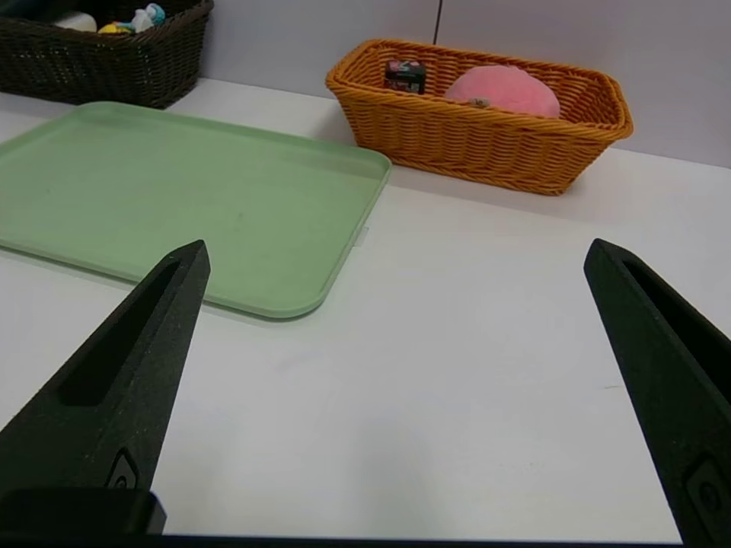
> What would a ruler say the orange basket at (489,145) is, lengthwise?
It comes to about 256 mm.
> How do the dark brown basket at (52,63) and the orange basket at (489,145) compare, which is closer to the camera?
The orange basket.
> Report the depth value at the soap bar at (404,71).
Approximately 488 mm.
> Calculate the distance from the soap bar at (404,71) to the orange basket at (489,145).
Roughly 112 mm in a straight line.
